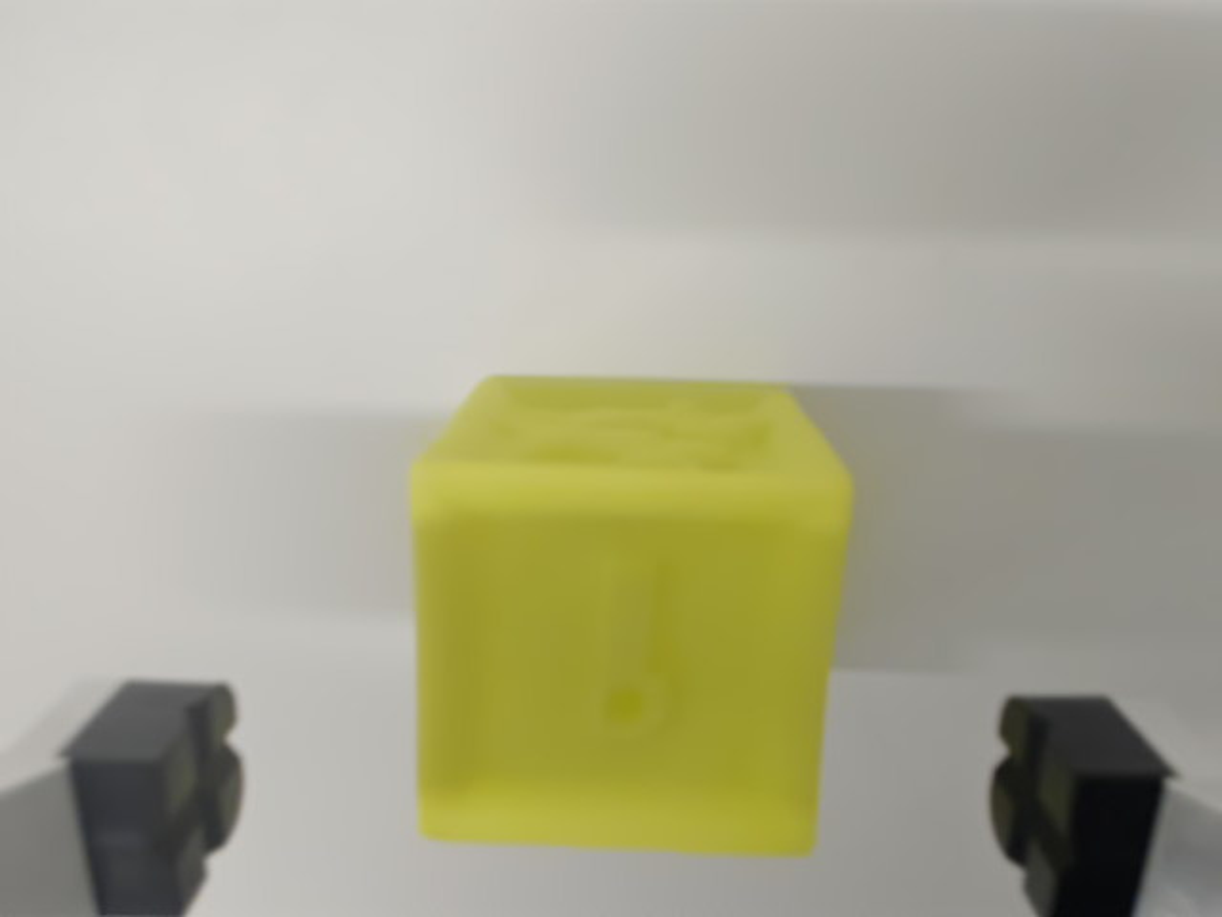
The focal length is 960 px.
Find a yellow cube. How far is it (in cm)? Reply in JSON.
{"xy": [631, 543], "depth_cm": 11.7}
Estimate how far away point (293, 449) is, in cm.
16.8
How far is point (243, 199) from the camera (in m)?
0.157
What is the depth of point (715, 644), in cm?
12.1
